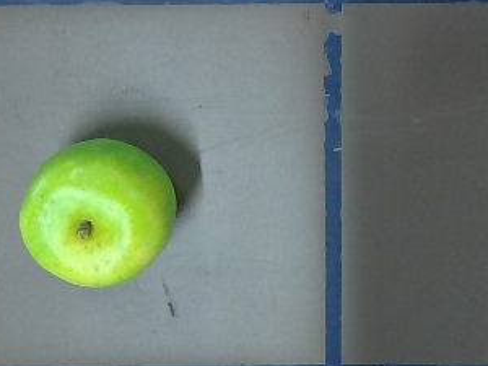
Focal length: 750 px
Across, is the lime-green apple at (96, 217) bigger than 1 inch? (Y/N) -> Y
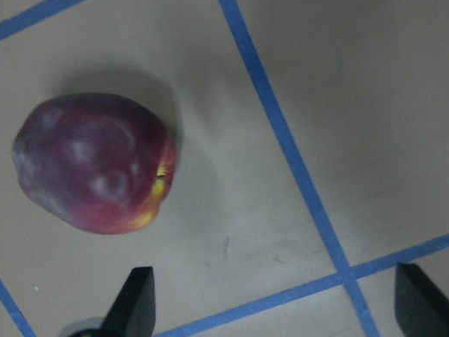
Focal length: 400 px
Across, is the red apple at (93, 155) bigger than 2.2 inches? (Y/N) -> Y
